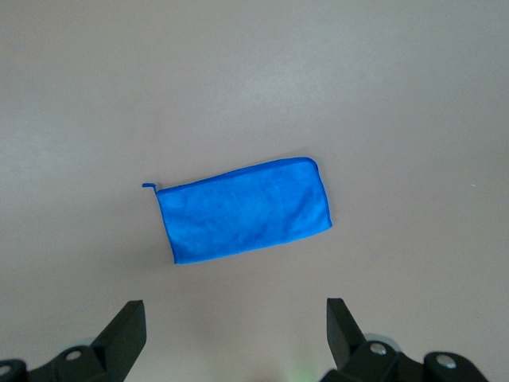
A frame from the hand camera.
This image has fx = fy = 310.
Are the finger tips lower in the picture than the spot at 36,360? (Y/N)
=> N
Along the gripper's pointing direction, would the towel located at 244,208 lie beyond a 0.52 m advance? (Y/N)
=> N
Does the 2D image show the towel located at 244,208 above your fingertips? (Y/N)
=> Y
